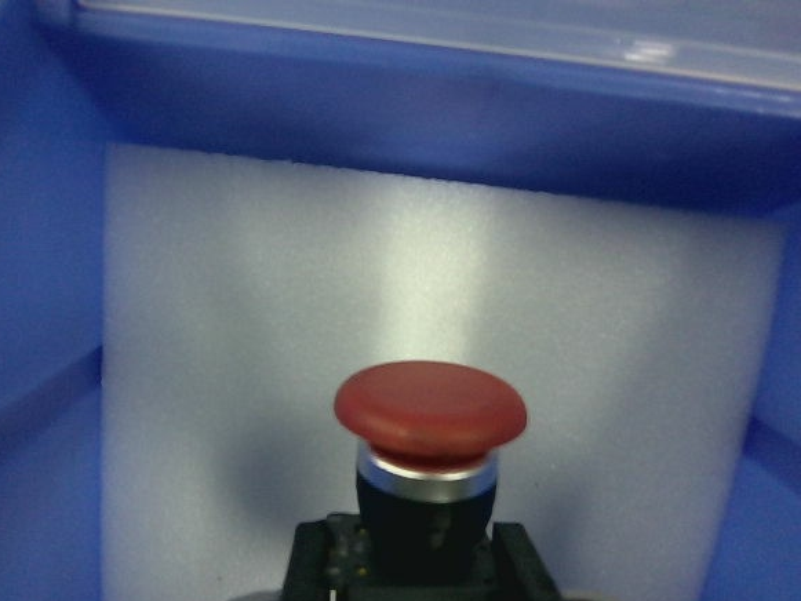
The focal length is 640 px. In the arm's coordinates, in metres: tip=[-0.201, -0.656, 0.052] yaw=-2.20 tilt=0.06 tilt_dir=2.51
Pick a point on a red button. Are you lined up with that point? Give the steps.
Red button: at (429, 414)
Where the gripper would land: (409, 561)
Gap right in the picture: about 0.003 m
Gap up in the picture: about 0.045 m
Picture right, in the arm's axes = (cos(yaw), sin(yaw)) = (cos(-2.20), sin(-2.20)) = (-0.589, -0.808)
Picture up, in the arm's axes = (-sin(yaw), cos(yaw)) = (0.808, -0.589)
Move = gap right * picture right + gap up * picture up = 0.003 * (-0.589, -0.808) + 0.045 * (0.808, -0.589) = (0.035, -0.029) m
Target = tip + move = (-0.201, -0.656) + (0.035, -0.029) = (-0.166, -0.685) m
Length of the move = sqrt(0.035^2 + (-0.029)^2) = 0.045 m
Lined up (within 0.02 m)? 0.045 >= 0.02, so no
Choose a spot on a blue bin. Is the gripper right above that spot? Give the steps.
Blue bin: at (539, 102)
Where the gripper would land: (409, 561)
Gap right in the picture: about 0.028 m
Gap up in the picture: about 0.108 m
Picture right, in the arm's axes = (cos(yaw), sin(yaw)) = (cos(-2.20), sin(-2.20)) = (-0.589, -0.808)
Picture up, in the arm's axes = (-sin(yaw), cos(yaw)) = (0.808, -0.589)
Move = gap right * picture right + gap up * picture up = 0.028 * (-0.589, -0.808) + 0.108 * (0.808, -0.589) = (0.071, -0.086) m
Target = tip + move = (-0.201, -0.656) + (0.071, -0.086) = (-0.130, -0.742) m
Length of the move = sqrt(0.071^2 + (-0.086)^2) = 0.112 m
Lined up (within 0.02 m)? 0.112 >= 0.02, so no
